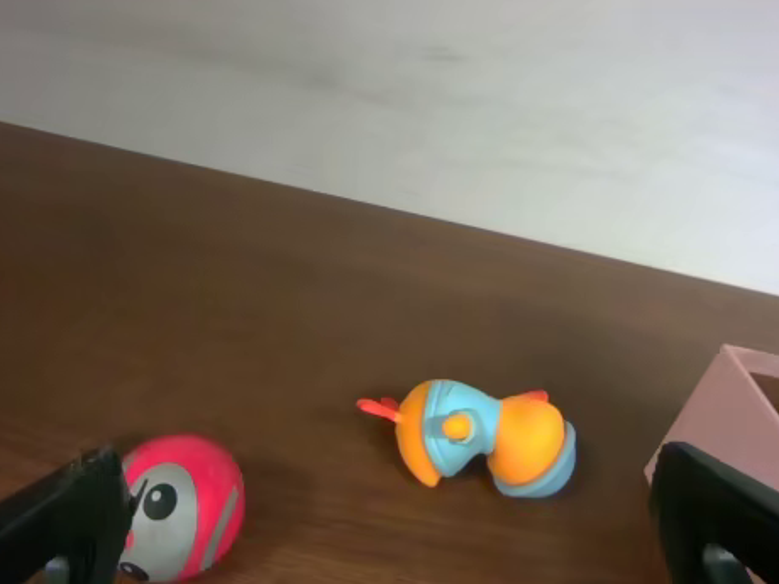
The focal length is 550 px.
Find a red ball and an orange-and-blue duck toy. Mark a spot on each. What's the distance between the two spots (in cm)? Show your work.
Red ball: at (182, 473), depth ≈ 21.7 cm
Orange-and-blue duck toy: at (456, 424), depth ≈ 28.2 cm
Difference across the image ≈ 11.6 cm
Depth difference = 28.2 - 21.7 = 6.5 cm
Total distance = √(difference across the image² + depth difference²) = √(11.6² + 6.5²) = 13.3 cm
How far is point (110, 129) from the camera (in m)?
0.62
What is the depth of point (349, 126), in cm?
58.7
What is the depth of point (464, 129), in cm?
57.4
